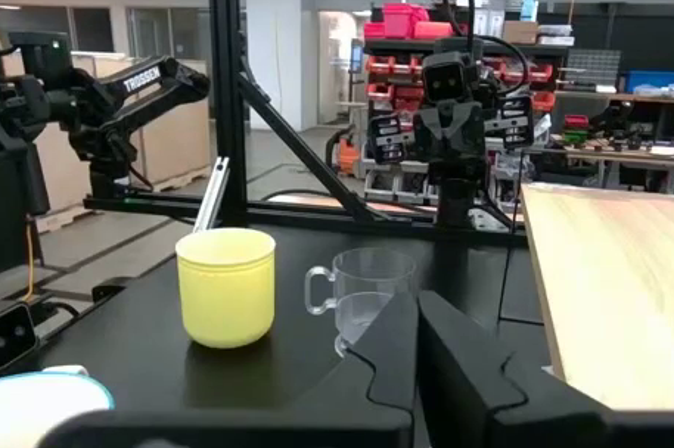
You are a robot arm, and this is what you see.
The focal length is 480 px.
Operator: If I flick the yellow mug sideways toward whichever left-or-right border of the image is closest, does it go right or left?
Robot: Left
Operator: If you packed items into a bag while scanning the picture left to right, would the yellow mug go in after the handle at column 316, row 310?
Robot: No
Operator: Would a small rightward shift of the gripper, as seen by the wrist camera, take it toward or away from the handle?
Robot: Away from
